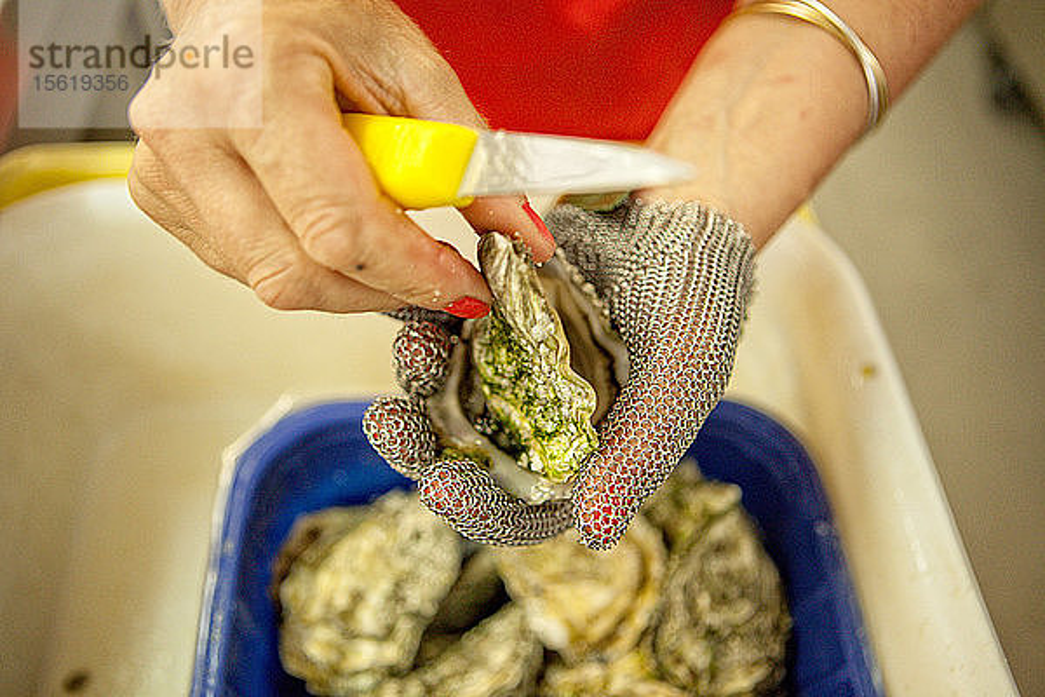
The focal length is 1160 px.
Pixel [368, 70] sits 33.3 centimetres from the camera.
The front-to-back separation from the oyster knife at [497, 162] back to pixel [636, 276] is 10.0 centimetres.
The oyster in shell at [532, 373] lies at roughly 38.6 centimetres from the camera.
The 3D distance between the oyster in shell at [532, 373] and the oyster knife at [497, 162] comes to 9.2 centimetres.
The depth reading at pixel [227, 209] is 32.9 centimetres.
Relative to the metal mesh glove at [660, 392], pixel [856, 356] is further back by 14.1 centimetres.
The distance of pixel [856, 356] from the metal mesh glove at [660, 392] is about 17.7 centimetres.
